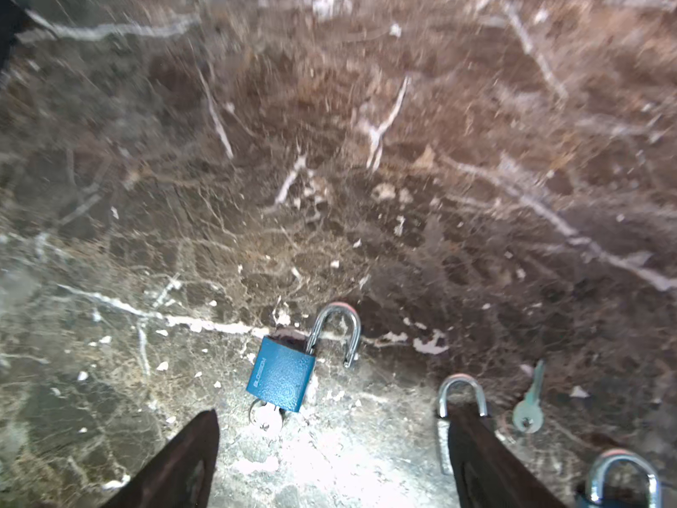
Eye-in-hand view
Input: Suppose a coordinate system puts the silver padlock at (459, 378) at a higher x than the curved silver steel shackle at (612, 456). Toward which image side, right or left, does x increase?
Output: Left.
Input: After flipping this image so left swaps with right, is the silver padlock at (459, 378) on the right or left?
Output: Left.
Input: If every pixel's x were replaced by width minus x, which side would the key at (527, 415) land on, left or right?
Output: Left.
